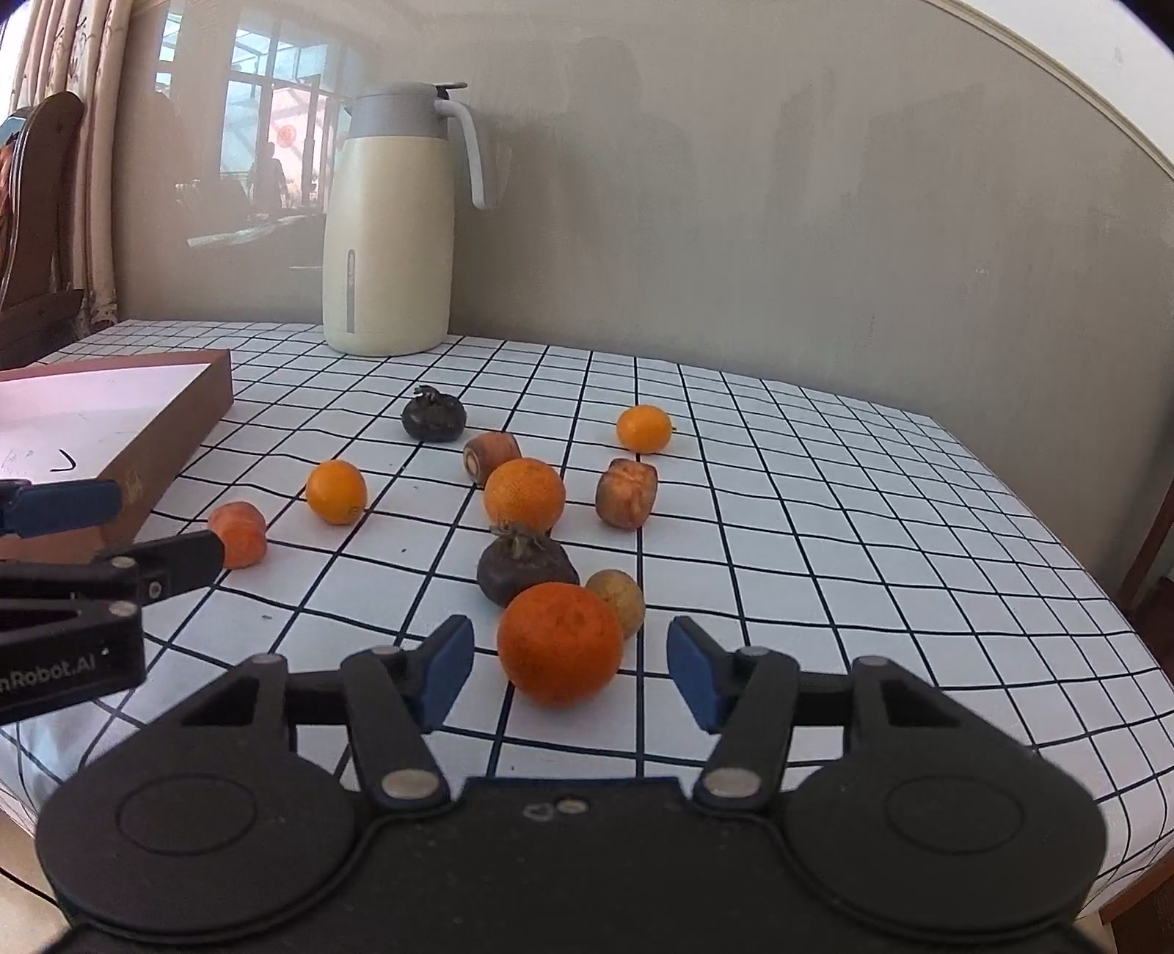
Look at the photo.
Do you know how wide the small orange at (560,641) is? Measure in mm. I'd say 42 millimeters.
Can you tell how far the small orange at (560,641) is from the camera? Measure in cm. It's 17.2 centimeters away.
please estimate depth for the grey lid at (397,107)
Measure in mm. About 380 millimeters from the camera.
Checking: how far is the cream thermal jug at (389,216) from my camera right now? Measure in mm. Approximately 426 millimeters.
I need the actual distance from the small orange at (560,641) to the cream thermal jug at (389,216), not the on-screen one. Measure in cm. roughly 42.4 centimeters
